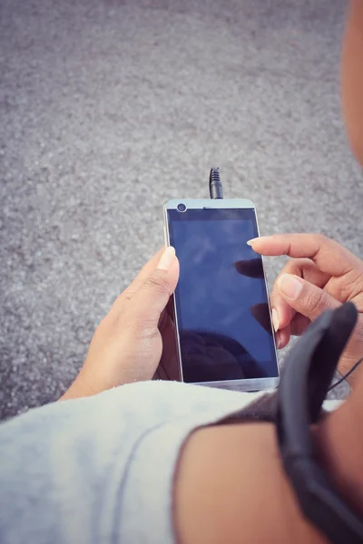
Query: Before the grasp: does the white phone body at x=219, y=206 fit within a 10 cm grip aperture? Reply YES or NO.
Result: YES
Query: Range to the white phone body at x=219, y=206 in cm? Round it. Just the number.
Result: 43
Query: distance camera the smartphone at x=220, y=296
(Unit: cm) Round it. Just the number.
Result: 41
